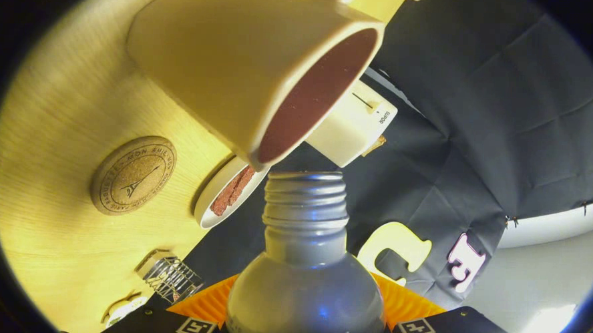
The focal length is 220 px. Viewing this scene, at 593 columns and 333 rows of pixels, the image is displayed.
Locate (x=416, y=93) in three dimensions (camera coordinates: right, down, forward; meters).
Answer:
(0.519, -0.385, 0.817)

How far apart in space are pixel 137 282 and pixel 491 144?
1.31 meters

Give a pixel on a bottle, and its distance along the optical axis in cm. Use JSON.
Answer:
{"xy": [304, 311], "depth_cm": 5.8}

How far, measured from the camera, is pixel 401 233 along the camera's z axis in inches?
28.22

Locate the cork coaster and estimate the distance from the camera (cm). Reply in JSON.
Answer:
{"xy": [133, 175], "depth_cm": 14.0}

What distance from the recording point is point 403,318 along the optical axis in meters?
0.06

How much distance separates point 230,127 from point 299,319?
0.07 m

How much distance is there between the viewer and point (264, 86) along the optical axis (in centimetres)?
4.9

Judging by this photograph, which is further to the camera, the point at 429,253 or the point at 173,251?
the point at 429,253

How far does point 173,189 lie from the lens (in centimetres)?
22.1

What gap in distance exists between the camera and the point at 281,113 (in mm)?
118

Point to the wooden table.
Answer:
(69,138)

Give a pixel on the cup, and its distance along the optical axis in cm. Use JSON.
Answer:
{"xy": [236, 58], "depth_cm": 4.8}

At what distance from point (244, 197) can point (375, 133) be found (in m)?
0.28

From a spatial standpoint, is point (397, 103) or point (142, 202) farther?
point (397, 103)

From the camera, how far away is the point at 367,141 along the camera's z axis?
14.91 inches

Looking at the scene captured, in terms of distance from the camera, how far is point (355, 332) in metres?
0.06

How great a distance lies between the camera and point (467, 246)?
2.540 ft

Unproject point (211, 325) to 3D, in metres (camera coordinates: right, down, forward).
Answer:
(-0.035, 0.069, 0.058)

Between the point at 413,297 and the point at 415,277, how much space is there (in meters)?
0.86

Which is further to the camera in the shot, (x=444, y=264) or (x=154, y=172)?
(x=444, y=264)
